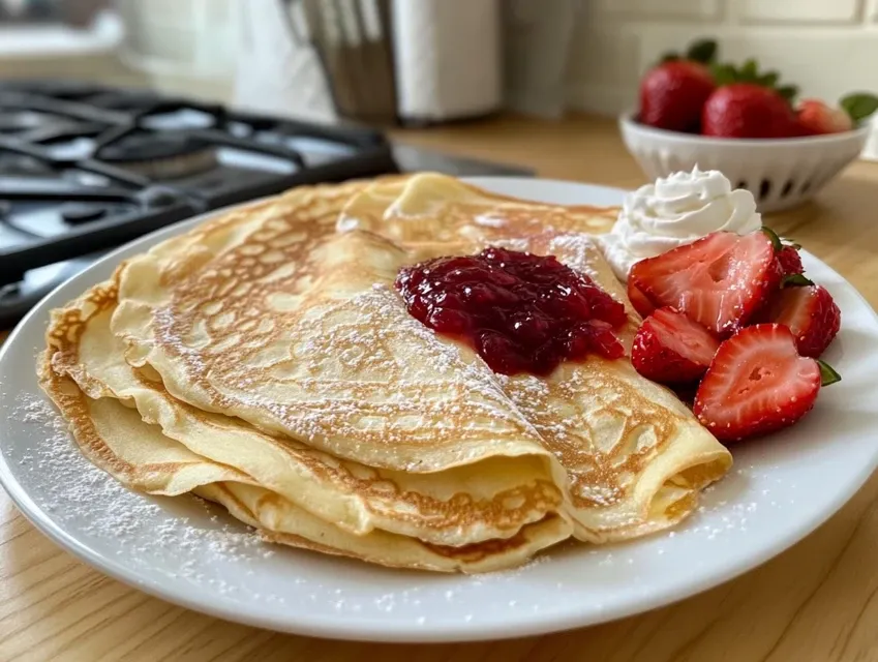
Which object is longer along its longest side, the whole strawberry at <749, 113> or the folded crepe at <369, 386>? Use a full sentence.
Comparing the real dimensions of the whole strawberry at <749, 113> and the folded crepe at <369, 386>, the bigger is the folded crepe.

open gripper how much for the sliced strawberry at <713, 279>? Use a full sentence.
The real-world width of the sliced strawberry at <713, 279> is close to 1.3 inches.

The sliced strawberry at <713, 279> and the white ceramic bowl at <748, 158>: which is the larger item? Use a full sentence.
By real-world size, the winner out of the sliced strawberry at <713, 279> and the white ceramic bowl at <748, 158> is the white ceramic bowl.

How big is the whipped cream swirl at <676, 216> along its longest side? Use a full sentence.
Measured end to end, the whipped cream swirl at <676, 216> is approximately 2.2 inches.

